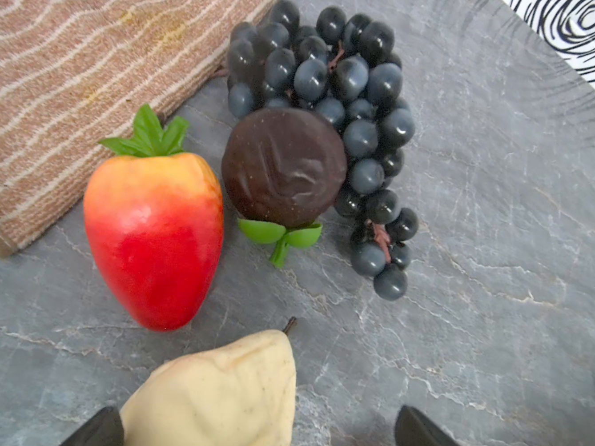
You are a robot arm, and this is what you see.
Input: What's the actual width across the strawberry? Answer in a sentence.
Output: I'd say 5.6 centimetres.
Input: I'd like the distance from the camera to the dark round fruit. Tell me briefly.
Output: Approximately 12.8 centimetres.
